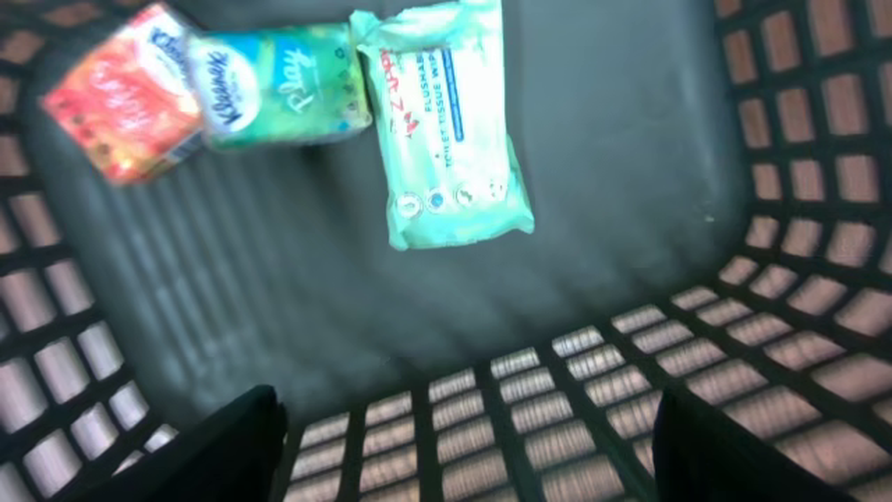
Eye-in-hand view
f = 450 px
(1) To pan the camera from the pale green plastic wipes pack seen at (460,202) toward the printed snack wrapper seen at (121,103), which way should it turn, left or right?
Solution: left
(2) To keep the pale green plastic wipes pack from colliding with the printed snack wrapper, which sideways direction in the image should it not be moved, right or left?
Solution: left
